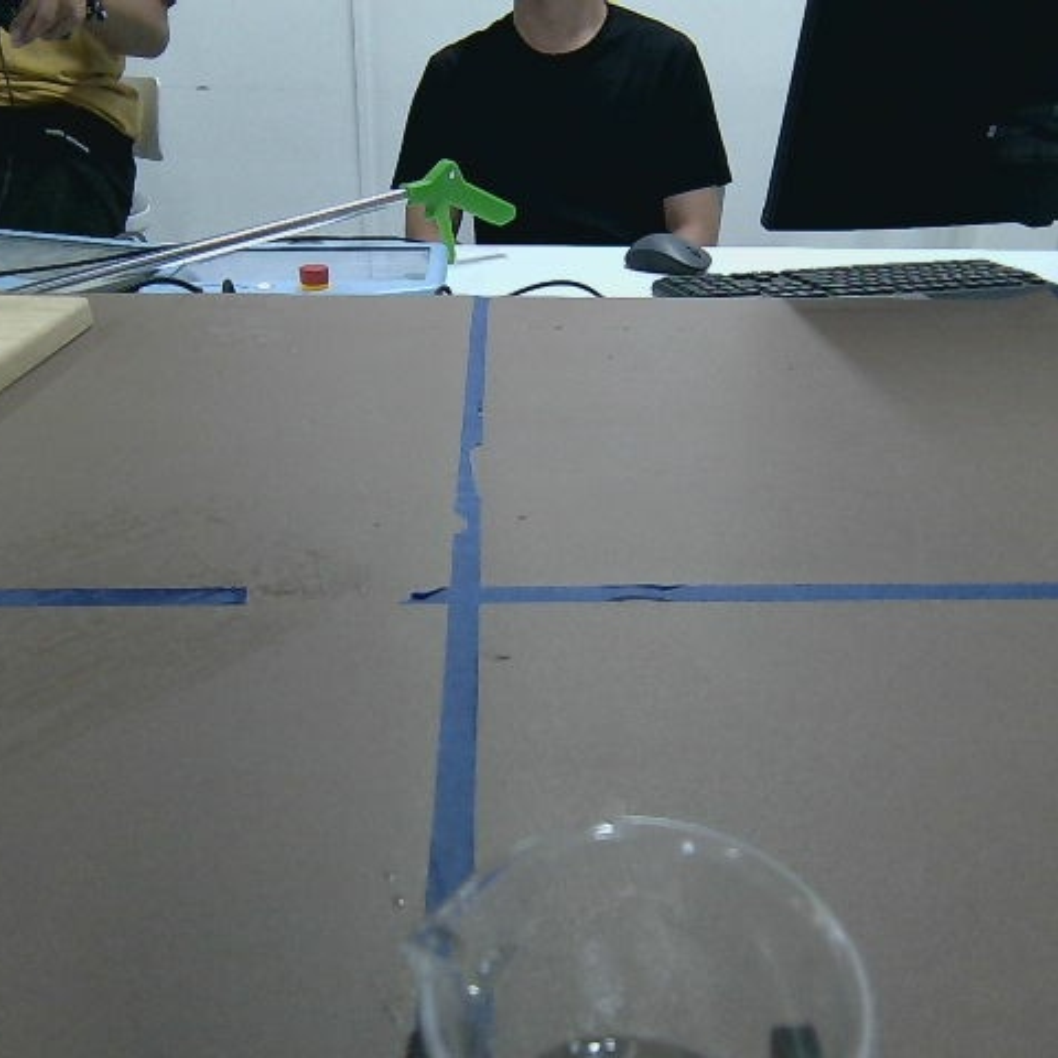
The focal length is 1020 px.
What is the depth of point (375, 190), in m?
2.483
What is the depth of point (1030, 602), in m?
0.341
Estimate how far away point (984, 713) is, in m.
0.286
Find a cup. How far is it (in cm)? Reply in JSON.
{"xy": [635, 935], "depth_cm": 21.8}
